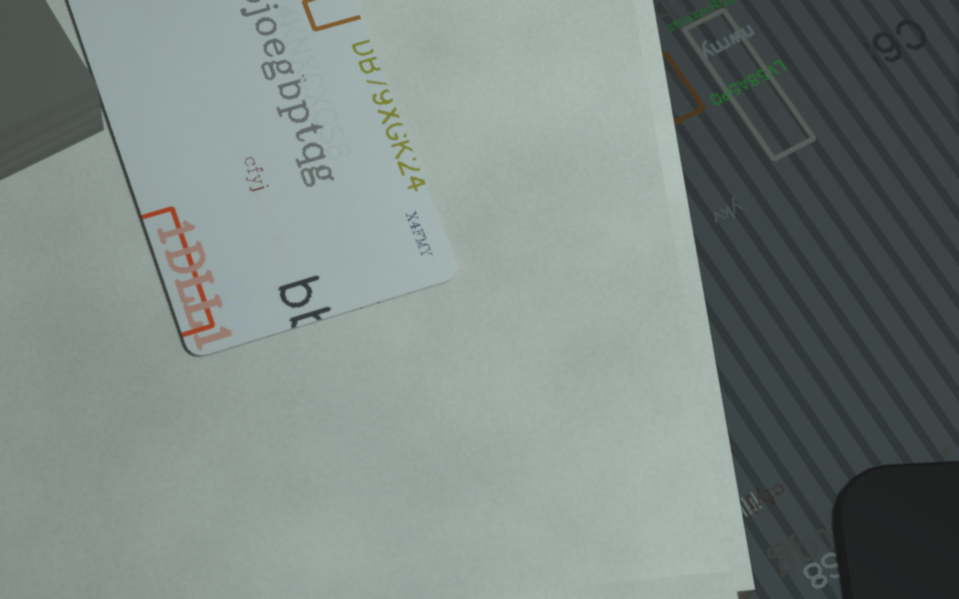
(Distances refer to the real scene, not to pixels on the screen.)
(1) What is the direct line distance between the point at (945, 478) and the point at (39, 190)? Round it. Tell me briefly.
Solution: Roughly 0.64 m in a straight line.
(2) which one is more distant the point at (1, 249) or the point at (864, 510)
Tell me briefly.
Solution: The point at (864, 510) is further away.
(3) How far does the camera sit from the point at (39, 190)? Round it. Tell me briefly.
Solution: Approximately 0.45 m.
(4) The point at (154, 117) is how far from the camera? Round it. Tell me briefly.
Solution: Approximately 0.45 m.
